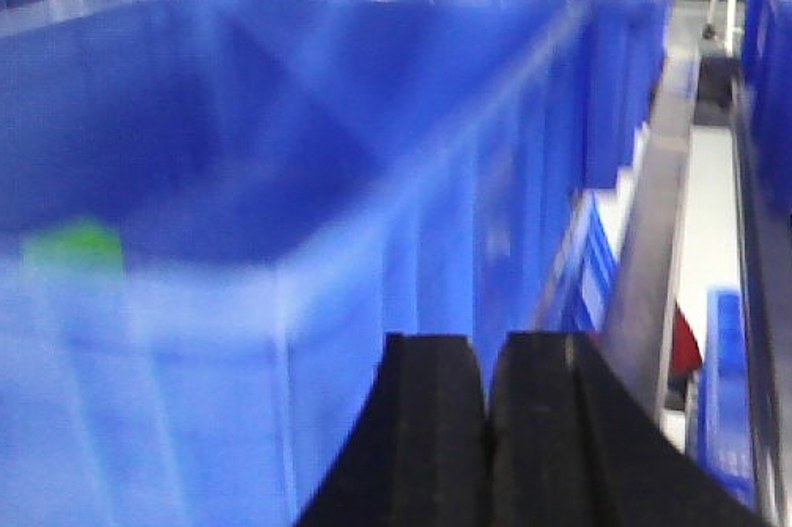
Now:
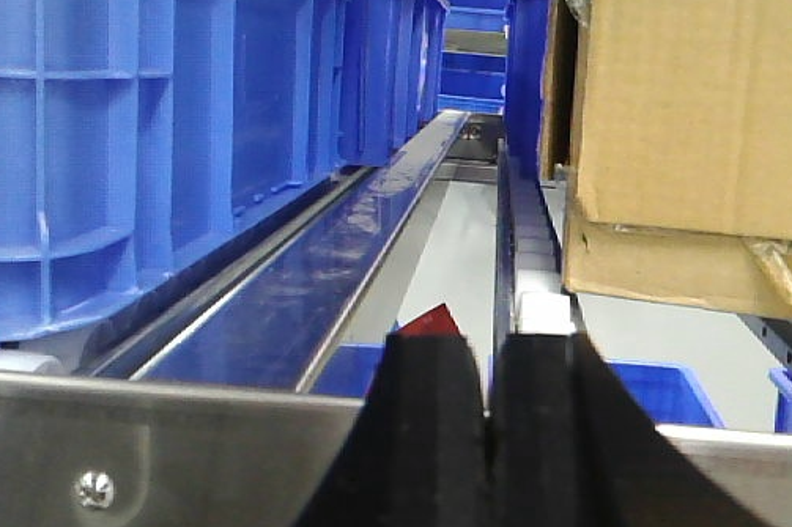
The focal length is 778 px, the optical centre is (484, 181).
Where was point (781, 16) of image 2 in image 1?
out of view
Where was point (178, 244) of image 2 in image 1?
hidden
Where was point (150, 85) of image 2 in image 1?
hidden
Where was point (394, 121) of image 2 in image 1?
[625, 142]
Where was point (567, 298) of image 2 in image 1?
out of view
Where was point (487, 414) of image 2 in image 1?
on the gripper
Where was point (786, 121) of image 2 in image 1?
out of view
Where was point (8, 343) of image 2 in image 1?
out of view
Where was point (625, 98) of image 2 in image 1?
out of view
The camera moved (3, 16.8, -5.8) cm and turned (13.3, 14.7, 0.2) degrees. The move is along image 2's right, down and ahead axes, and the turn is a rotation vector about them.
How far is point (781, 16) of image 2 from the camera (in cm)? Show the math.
Same point in image 1: out of view, so can't triangulate
Depth ≈ 30.5 cm
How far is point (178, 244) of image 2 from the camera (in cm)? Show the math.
Same point in image 1: hidden, so can't triangulate
Depth ≈ 32.5 cm
